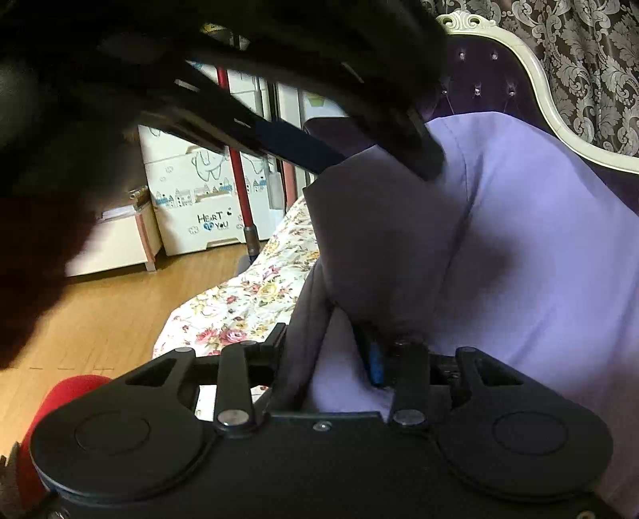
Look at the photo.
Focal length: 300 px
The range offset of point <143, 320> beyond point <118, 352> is 146 mm.
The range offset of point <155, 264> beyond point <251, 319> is 1085 mm.
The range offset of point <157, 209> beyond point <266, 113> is 187 mm.
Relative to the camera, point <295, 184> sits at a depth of 971 mm.
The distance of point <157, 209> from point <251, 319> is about 1268 mm.
